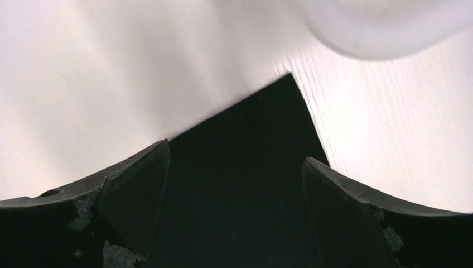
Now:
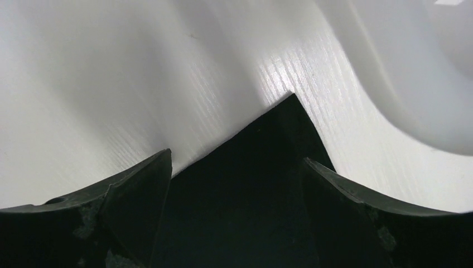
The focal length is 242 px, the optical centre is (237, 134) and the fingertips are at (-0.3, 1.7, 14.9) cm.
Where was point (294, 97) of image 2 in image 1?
[291, 77]
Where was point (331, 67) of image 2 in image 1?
[322, 56]
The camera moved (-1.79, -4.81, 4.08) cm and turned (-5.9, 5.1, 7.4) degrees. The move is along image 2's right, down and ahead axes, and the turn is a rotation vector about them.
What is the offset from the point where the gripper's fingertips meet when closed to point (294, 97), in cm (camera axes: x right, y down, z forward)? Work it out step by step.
Match in image 1: (291, 77)
Lens distortion: small
Corrected for the turn = (291, 77) rotated by (5.9, -5.1, -7.4) degrees = (261, 46)
Disparity in y = 46 - 97 = -51 px
Pixels from centre = 46 - 134 = -88 px
Depth = (focal length · move down - pixels from centre · move ahead) / disparity = (242 · (-4.81) - (-88) · 4.08) / (-51) = (-1164.02 - (-359.04)) / (-51) = -804.98 / (-51) = 15.8 cm
Right of the camera = (x - centre x) · depth / focal length = (294 - 237) · 15.8 / 242 = 3.7 cm
Down from the camera = (y - centre y) · depth / focal length = (97 - 134) · 15.8 / 242 = -2.4 cm
From the fingertips = (right, down, depth) - fingertips = (3.7, -2.4, 15.8) - (-0.3, 1.7, 14.9) = (4.0, -4.1, 0.9) cm
If I closed now, would that point be between the fingertips? no
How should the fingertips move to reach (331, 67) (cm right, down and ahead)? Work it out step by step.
Match in image 1: (322, 56)
Lens distortion: small
Corrected for the turn = (322, 56) rotated by (5.9, -5.1, -7.4) degrees = (289, 21)
Disparity in y = 21 - 67 = -46 px
Pixels from centre = 21 - 134 = -113 px
Depth = (focal length · move down - pixels from centre · move ahead) / disparity = (242 · (-4.81) - (-113) · 4.08) / (-46) = (-1164.02 - (-461.04)) / (-46) = -702.98 / (-46) = 15.3 cm
Right of the camera = (x - centre x) · depth / focal length = (331 - 237) · 15.3 / 242 = 5.9 cm
Down from the camera = (y - centre y) · depth / focal length = (67 - 134) · 15.3 / 242 = -4.2 cm
From the fingertips = (right, down, depth) - fingertips = (5.9, -4.2, 15.3) - (-0.3, 1.7, 14.9) = (6.2, -5.9, 0.4) cm
If I closed now, would that point be between the fingertips? no
